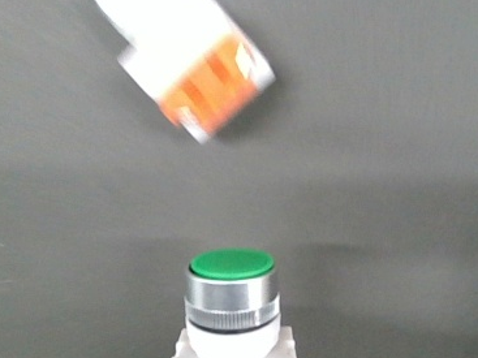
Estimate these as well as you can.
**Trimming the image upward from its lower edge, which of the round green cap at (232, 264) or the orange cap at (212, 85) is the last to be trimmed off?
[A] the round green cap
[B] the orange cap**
[B]

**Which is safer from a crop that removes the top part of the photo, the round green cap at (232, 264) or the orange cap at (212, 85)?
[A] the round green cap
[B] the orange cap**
[A]

